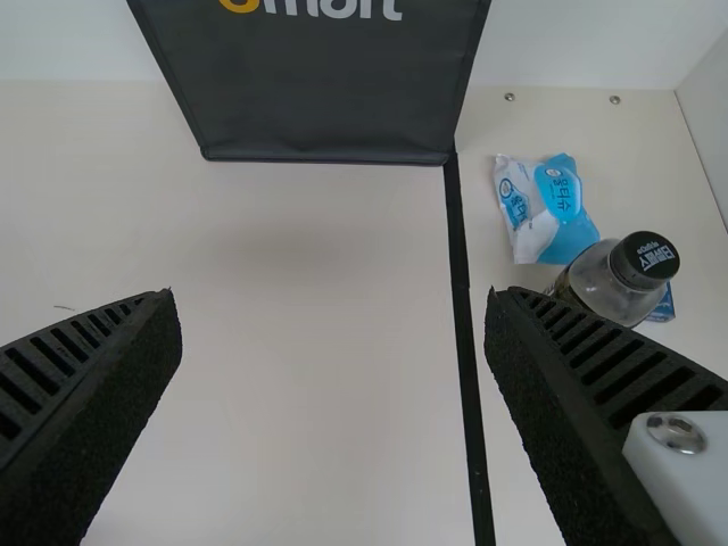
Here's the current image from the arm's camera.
In this image, is the spot at pixel (593, 275) over 6.1 in away from the camera? (Y/N)
Y
In this image, is the spot at pixel (383, 457) over 28 in away from the camera? (Y/N)
N
In this image, is the spot at pixel (684, 348) over 7.4 in away from the camera? (Y/N)
Y
In this image, is the spot at pixel (47, 215) over 8 in away from the camera? (Y/N)
Y
In this image, is the spot at pixel (198, 271) over 40 in away from the camera? (Y/N)
N
In this image, is the spot at pixel (322, 497) over 22 in away from the camera? (Y/N)
N
Along the viewing direction, how far away is the spot at pixel (556, 413)? Give it in inches. Leave out the unit.
3.0
